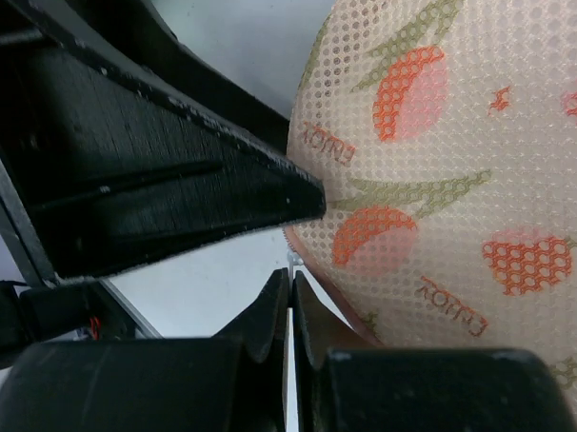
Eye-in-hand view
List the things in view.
black gripper parts, patterned dimpled sheet or wrapper, pale surface, dark objects at left
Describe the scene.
Black gripper parts fill the left and bottom of the view, close to a pale, dimpled sheet or wrapper printed with red and green shapes and the word ENJOY. Behind them is a plain, light grey-white surface. Some dark objects are at the left edge.
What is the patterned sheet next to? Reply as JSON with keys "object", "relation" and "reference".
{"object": "patterned sheet", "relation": "next to", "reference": "black gripper"}
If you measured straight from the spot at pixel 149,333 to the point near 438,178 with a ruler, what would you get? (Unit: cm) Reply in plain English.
Between the spot at pixel 149,333 and the point near 438,178, the distance is 35.4 centimetres.
